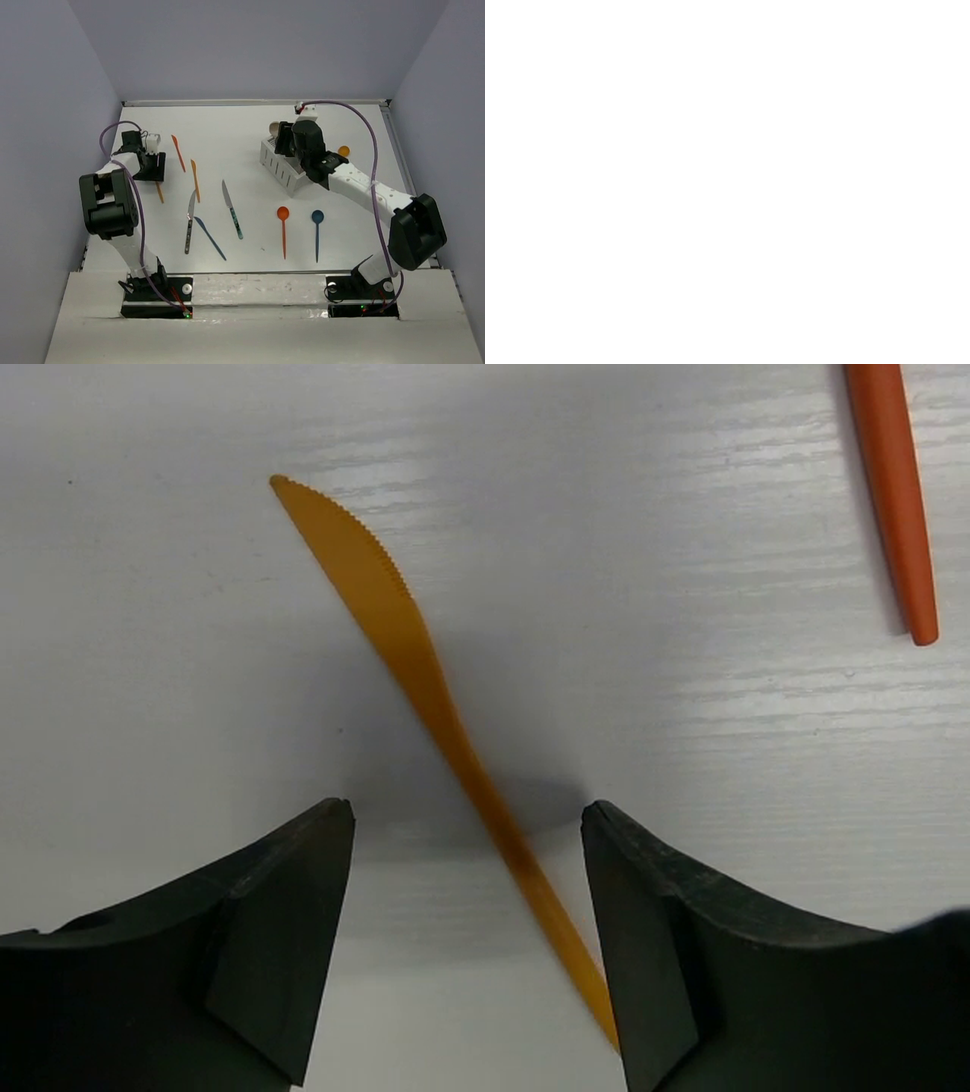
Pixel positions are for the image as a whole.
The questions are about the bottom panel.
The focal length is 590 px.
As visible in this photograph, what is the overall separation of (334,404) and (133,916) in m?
0.102

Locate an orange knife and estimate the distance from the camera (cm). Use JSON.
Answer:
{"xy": [381, 592], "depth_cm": 13.4}

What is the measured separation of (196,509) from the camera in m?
0.127

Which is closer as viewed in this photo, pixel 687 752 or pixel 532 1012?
pixel 687 752

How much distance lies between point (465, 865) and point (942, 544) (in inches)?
5.33

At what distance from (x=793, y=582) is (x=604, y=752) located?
0.058 metres

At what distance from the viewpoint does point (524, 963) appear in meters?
0.177

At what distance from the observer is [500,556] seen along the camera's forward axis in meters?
0.131

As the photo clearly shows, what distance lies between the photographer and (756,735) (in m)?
0.147

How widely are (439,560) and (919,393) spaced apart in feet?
0.335

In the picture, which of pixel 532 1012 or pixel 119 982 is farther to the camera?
pixel 532 1012

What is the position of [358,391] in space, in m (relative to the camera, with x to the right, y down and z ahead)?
(-0.026, -0.069, 0.119)

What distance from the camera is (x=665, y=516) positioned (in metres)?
0.127

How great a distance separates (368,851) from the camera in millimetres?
162

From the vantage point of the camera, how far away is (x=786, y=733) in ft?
0.482

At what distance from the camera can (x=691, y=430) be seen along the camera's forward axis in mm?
120

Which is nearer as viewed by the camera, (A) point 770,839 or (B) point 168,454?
(B) point 168,454

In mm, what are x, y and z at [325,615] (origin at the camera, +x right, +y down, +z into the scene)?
(-38, -28, 137)
